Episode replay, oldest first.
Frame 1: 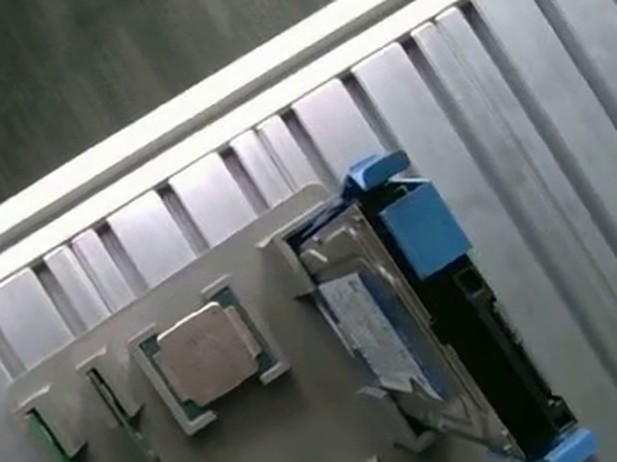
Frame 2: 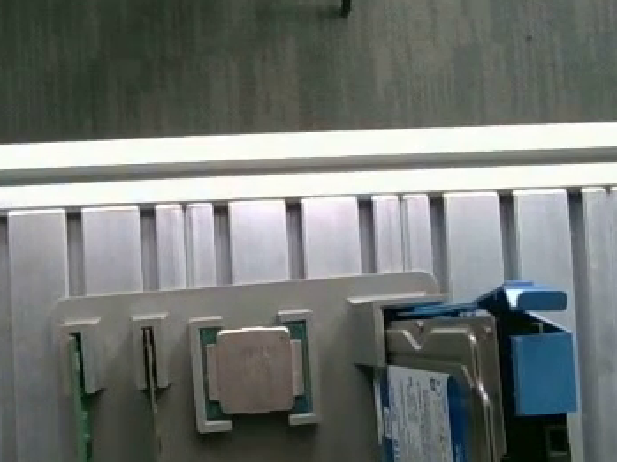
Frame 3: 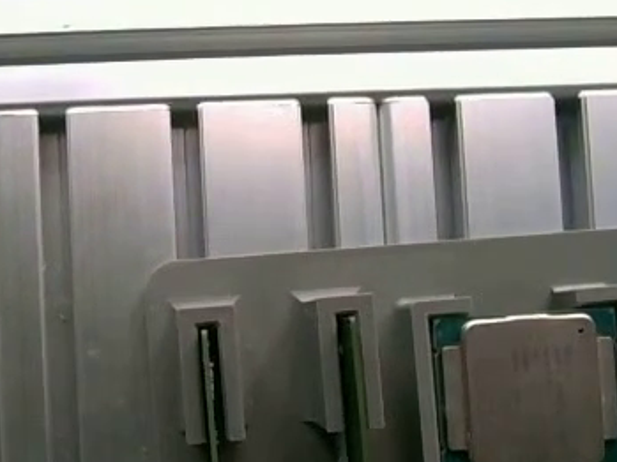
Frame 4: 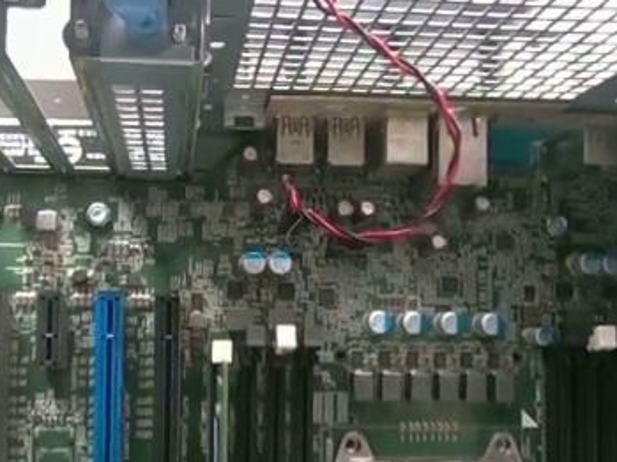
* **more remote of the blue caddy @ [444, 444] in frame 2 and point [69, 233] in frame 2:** point [69, 233] in frame 2
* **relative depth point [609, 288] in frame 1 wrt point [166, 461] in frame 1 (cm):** 6.2
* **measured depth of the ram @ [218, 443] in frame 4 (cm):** 23.6
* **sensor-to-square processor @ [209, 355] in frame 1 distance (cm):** 34.8
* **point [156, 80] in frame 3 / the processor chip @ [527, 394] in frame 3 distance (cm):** 14.1
